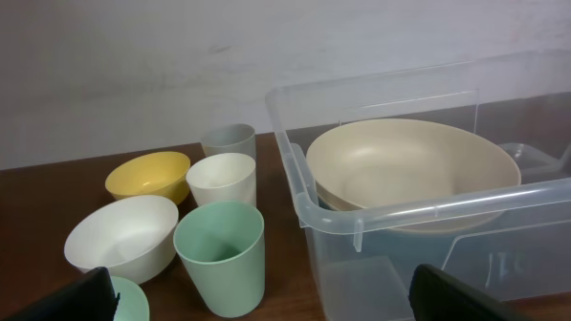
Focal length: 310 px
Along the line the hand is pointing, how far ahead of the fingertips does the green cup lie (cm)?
16.7
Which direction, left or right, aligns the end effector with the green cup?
left
